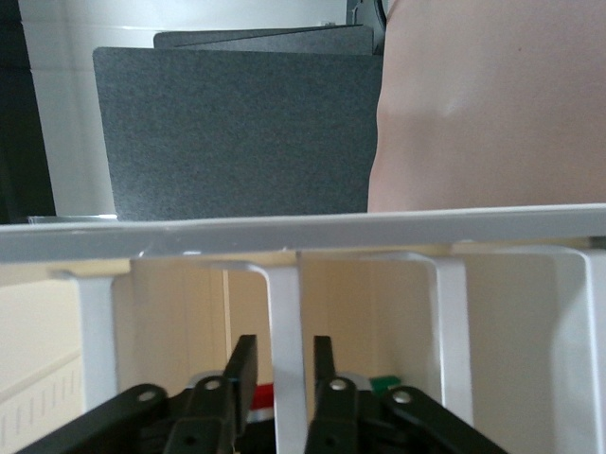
Q1. What's the depth of point column 311, row 242 in this frame, in centimetres? Reply in plain English.
A1. The distance from the camera to point column 311, row 242 is 13.1cm.

Q2. i need the depth for point column 112, row 257
Measure in centimetres. Reply in plain English.
A2. Measured from the camera, point column 112, row 257 is 12.5cm away.

Q3. Compute the depth of point column 448, row 377 in camera coordinates. Measure in centimetres. Reply in plain English.
A3. The camera is separated from point column 448, row 377 by 14.4cm.

Q4. Tell me the distance between the camera and point column 242, row 357. Measure in centimetres. Reply in plain English.
A4. The camera is separated from point column 242, row 357 by 14.0cm.

Q5. Which of the two, point column 307, row 253 or point column 485, row 72, is further from the camera? Reply in plain English.
A5. Out of point column 307, row 253 and point column 485, row 72, the one further from the camera is point column 485, row 72.

Q6. If I'm looking through this camera, how far away is point column 116, row 254, in centimetres? Reply in plain English.
A6. Along the camera's viewing axis, point column 116, row 254 is 12.5cm out.

Q7. Tell me how far it is between point column 307, row 253 and point column 311, row 242. Measure in centimetres. Reply in plain English.
A7. Point column 307, row 253 and point column 311, row 242 sit about 0.6cm from each other.

